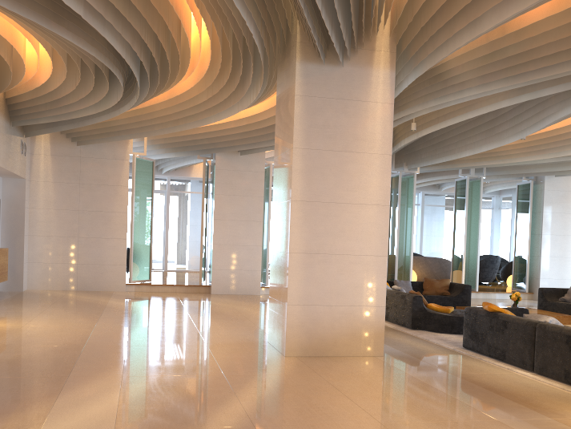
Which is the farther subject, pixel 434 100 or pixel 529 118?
pixel 529 118

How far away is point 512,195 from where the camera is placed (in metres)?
26.3

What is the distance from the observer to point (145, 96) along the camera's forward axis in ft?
37.8

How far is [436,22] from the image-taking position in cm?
764

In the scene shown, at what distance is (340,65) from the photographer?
8691mm

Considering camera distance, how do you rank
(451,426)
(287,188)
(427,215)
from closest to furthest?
(451,426) < (287,188) < (427,215)

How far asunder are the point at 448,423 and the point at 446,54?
4262mm

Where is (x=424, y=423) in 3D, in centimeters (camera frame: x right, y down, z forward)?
(108, 163, 540)

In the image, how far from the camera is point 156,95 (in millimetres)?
12735

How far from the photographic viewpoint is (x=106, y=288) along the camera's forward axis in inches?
695

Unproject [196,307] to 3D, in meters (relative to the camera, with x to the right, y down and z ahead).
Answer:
(-1.78, 1.87, 14.25)

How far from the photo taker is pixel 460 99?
34.1ft

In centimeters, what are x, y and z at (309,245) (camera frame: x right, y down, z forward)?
(29, 38, 855)

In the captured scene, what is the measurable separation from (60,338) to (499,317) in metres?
5.65

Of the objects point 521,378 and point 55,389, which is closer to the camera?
point 55,389

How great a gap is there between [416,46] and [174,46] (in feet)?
15.3

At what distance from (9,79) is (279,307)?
6.65 meters

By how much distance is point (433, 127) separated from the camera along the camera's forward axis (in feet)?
42.8

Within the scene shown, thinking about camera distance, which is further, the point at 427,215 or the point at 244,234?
the point at 427,215

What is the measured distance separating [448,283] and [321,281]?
8192 mm

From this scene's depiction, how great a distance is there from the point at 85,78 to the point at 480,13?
749 cm

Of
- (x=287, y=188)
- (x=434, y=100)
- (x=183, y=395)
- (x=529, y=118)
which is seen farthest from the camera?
(x=529, y=118)

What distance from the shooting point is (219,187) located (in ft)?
59.0
